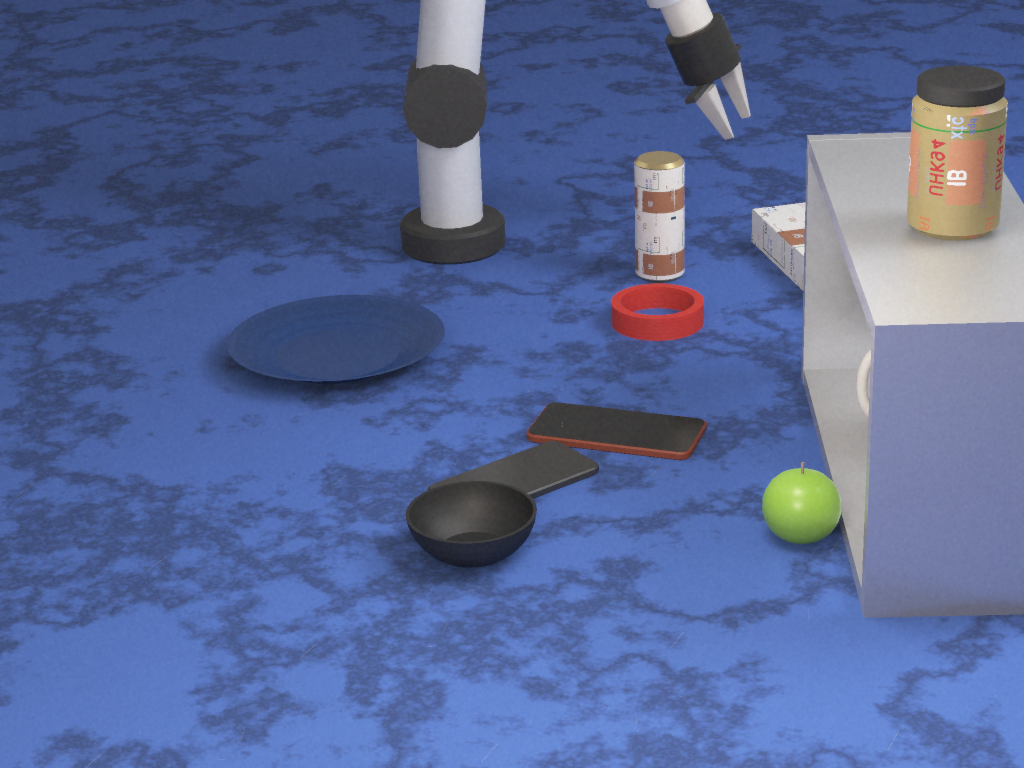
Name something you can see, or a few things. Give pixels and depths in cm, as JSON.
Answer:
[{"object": "jar", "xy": [957, 152], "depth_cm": 157.0}, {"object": "can", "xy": [659, 216], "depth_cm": 216.0}]

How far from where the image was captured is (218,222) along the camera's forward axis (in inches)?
95.37

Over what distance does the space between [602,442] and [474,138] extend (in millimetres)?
542

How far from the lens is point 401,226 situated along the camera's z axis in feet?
7.53

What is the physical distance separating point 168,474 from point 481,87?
613 millimetres

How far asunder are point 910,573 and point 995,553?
0.07 meters

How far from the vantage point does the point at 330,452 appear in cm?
185.2

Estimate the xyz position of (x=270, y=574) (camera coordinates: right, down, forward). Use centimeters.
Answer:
(-19.6, 15.5, 165.3)

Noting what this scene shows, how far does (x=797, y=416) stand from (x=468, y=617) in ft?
1.48

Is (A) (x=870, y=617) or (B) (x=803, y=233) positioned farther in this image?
(B) (x=803, y=233)

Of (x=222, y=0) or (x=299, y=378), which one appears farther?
(x=222, y=0)

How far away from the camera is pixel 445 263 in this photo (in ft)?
7.44

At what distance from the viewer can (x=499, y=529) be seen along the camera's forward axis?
66.61 inches

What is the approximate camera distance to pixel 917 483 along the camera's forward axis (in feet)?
4.95

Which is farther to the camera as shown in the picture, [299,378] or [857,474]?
[299,378]

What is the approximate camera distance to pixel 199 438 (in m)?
1.89

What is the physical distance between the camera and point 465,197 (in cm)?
226.3

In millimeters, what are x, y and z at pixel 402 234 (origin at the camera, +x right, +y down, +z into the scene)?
(-123, -168, 2291)
